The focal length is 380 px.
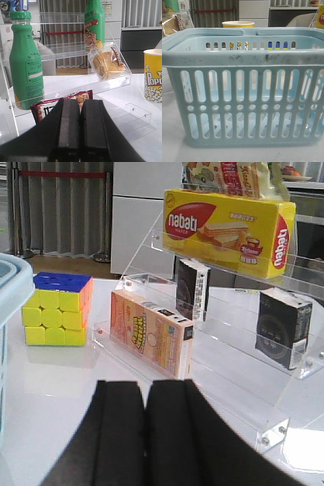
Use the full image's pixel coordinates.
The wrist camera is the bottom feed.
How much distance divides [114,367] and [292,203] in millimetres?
309

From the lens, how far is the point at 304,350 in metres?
0.415

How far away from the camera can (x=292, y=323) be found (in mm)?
392

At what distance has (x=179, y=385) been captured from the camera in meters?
0.115

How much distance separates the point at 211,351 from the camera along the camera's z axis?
610mm

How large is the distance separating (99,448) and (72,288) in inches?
19.43

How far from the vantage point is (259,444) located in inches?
15.92

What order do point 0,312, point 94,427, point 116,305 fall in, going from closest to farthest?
point 94,427 → point 0,312 → point 116,305

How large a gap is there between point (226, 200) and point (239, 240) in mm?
55

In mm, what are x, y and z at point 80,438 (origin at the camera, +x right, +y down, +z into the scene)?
(-19, 26, 87)

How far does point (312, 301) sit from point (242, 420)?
0.520 ft

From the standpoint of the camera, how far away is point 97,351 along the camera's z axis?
577 millimetres

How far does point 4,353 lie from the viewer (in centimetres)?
31.8

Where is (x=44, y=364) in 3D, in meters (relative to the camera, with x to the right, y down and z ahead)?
(-0.164, 0.057, 0.528)

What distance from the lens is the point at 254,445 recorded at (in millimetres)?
420

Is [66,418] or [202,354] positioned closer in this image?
[66,418]

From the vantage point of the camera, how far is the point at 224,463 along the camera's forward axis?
0.263ft

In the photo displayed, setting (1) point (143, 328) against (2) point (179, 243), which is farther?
(2) point (179, 243)

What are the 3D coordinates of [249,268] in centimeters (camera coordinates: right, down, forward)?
(11.0, -7.1, 49.1)

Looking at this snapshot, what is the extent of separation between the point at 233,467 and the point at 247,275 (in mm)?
438

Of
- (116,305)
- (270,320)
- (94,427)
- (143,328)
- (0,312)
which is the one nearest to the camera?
(94,427)

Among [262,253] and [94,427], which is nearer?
[94,427]
